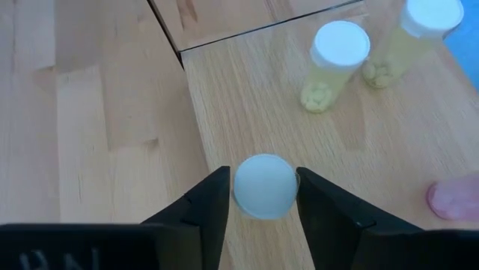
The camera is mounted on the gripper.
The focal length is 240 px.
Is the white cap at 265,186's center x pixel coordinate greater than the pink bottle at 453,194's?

no

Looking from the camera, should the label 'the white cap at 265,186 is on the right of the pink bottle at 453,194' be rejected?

yes

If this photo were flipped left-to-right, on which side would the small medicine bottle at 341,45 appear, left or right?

left

